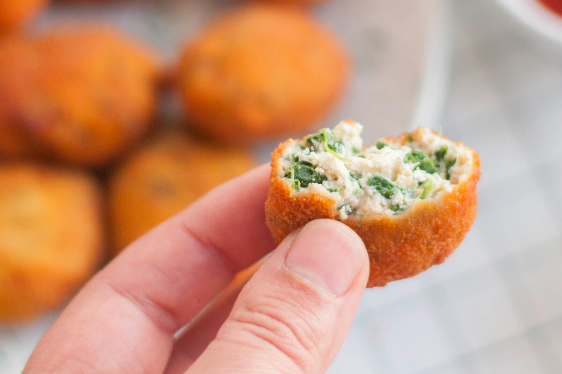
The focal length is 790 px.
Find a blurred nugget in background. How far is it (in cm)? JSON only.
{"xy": [261, 74], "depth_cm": 24.4}
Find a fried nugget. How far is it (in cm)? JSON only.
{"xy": [378, 194], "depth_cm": 15.5}
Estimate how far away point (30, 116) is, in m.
0.24
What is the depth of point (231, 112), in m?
0.24
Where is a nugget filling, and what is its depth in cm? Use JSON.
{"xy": [373, 170], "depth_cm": 15.8}
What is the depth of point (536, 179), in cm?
26.8
